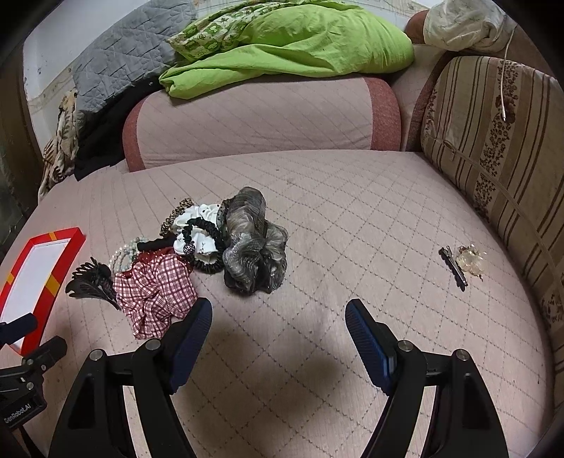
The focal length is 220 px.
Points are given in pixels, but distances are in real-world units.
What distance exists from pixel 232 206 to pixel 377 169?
339 millimetres

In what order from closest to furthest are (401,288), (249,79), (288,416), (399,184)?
(288,416), (401,288), (399,184), (249,79)

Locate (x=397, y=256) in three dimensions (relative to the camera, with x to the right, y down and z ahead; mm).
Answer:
(144, 16, 232)

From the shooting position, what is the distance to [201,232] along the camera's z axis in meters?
0.23

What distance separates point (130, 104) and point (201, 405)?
770 millimetres

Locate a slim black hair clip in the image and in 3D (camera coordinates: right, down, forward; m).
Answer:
[453, 268], at (0.224, 0.032, 0.208)

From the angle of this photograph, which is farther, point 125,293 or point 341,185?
point 341,185

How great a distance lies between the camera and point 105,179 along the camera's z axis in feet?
1.57

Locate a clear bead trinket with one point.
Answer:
(469, 259)

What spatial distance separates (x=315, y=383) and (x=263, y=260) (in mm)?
117

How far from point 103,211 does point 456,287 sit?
624mm

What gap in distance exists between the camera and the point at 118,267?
246 mm

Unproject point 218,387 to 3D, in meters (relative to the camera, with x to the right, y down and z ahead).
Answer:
(-0.051, 0.123, 0.149)

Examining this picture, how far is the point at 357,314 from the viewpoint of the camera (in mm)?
96

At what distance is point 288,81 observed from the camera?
0.42 m

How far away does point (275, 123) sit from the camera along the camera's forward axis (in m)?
0.46

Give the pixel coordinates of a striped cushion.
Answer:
(494, 141)

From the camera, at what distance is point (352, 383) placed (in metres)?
0.14

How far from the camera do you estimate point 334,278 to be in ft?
0.72
